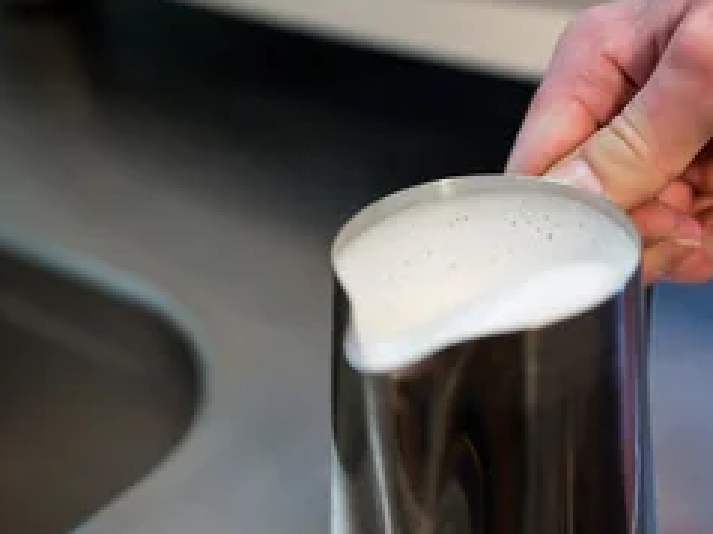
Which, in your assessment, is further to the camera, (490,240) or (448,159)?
(448,159)

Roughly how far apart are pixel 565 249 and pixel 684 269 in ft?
0.56

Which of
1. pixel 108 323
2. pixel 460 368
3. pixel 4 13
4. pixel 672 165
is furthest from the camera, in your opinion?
pixel 4 13

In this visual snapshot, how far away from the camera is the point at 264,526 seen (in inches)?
20.5

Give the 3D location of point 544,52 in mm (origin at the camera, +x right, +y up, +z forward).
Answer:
(78, 88, 659)

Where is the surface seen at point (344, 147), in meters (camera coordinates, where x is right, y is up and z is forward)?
(-0.01, 0.06, 0.76)

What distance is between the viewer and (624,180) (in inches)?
20.4

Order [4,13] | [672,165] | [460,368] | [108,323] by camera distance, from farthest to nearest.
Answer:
[4,13]
[108,323]
[672,165]
[460,368]

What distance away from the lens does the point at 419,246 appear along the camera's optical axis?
433 millimetres

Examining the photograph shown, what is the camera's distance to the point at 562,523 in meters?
0.41

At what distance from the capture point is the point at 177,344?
0.64 m

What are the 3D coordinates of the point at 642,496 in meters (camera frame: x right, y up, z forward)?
(0.08, -0.06, 0.44)

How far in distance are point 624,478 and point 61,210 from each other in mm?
377

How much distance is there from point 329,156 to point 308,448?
0.23 m

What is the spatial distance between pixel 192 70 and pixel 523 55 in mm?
239

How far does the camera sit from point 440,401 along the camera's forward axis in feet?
1.27

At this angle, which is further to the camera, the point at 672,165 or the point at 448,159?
the point at 448,159

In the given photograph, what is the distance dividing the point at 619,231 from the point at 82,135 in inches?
16.5

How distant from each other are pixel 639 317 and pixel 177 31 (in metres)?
0.53

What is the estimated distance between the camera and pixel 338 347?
41 cm

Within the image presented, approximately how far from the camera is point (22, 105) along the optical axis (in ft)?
2.70

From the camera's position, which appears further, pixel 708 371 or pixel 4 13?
pixel 4 13

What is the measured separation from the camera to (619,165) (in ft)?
1.70
